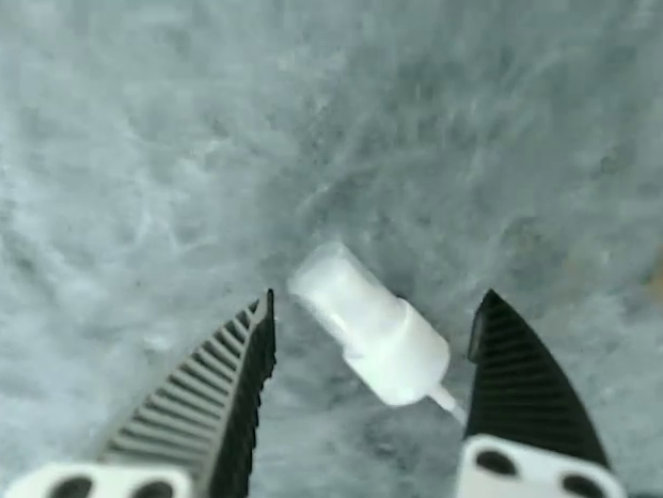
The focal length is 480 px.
Seen from the camera, the surface at (30, 231) lies at a depth of 12 centimeters.
The surface at (174, 300) lies at a distance from the surface at (179, 58) of about 6 centimeters.
Along the camera's viewing axis, the surface at (174, 300) is 13 centimeters out.
